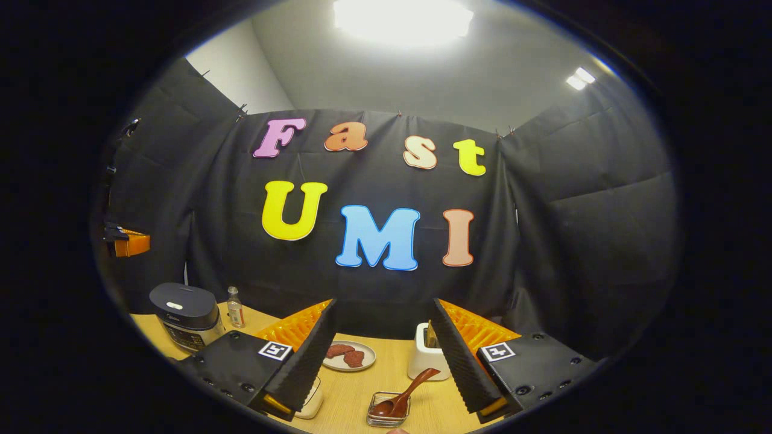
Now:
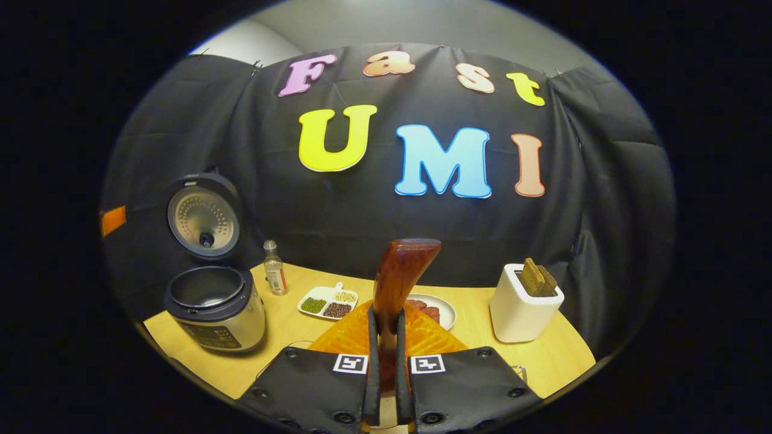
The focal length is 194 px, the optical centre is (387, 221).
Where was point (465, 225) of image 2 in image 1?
[394, 291]
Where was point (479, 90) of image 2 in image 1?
[420, 167]
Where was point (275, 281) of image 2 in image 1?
[235, 317]
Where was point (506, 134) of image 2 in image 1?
[438, 211]
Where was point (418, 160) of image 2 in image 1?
[356, 238]
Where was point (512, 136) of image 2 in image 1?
[445, 212]
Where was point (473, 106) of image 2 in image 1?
[412, 184]
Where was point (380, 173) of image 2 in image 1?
[325, 245]
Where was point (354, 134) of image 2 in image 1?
[306, 210]
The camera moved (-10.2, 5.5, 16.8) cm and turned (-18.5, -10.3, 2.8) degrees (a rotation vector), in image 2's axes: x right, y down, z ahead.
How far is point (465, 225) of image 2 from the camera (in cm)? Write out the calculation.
In image 1: (394, 291)
Lens distortion: too large to triangulate
Depth ≈ 67.9 cm
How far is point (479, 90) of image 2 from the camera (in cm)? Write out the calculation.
In image 1: (420, 167)
Lens distortion: too large to triangulate
Depth ≈ 59.5 cm
